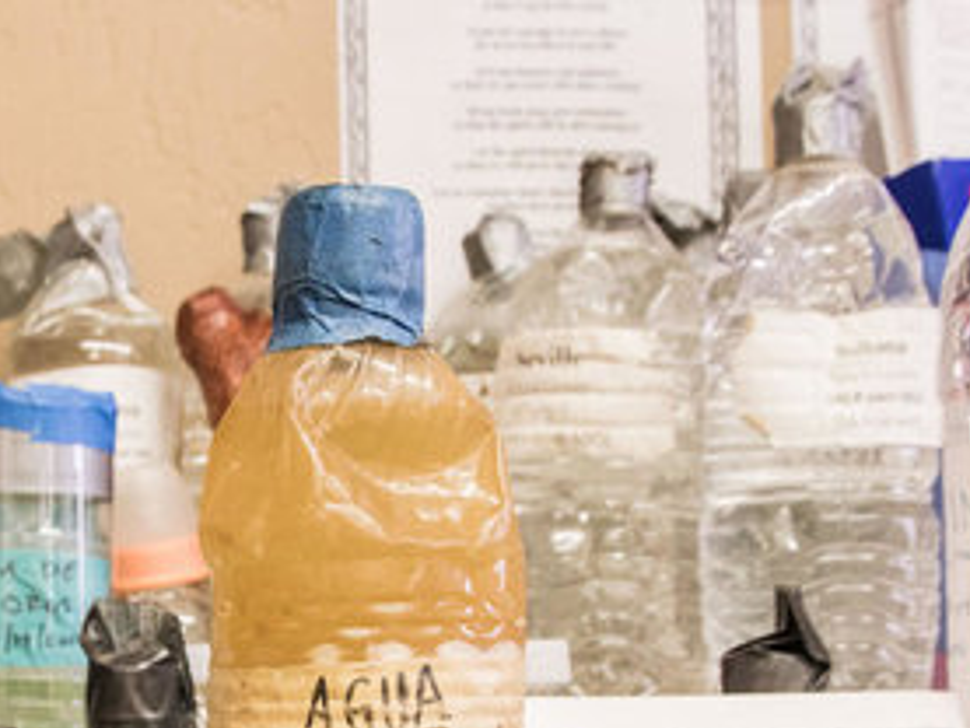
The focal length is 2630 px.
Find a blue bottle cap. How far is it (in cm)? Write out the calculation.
Pixel: (348, 267)
Opposite edges: (316, 344), (379, 187)
Span in pixels = √((379 - 316)² + (344 - 187)²) = 169 px
Actual span ≈ 3.8 cm
Depth = focal length × actual span / span in pixels = 2630 × 3.8 / 169 = 59.1 cm
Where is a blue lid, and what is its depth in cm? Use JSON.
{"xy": [36, 414], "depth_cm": 81.5}
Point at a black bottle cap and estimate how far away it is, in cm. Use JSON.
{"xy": [138, 673], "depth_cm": 68.9}
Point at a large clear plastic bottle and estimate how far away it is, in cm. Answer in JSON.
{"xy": [362, 705], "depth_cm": 57.8}
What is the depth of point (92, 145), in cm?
98.0
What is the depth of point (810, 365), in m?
0.834
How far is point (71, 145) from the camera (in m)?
0.979
